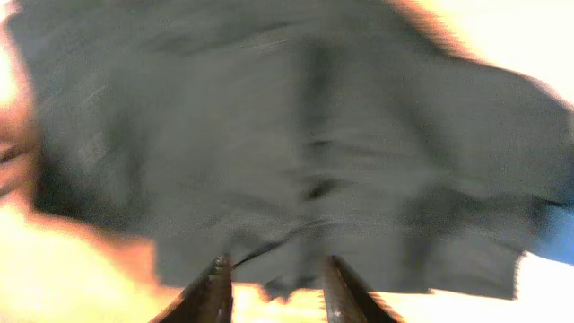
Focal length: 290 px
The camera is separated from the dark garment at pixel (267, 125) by 27.0 centimetres.
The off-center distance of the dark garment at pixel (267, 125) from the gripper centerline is 1.7 centimetres left.
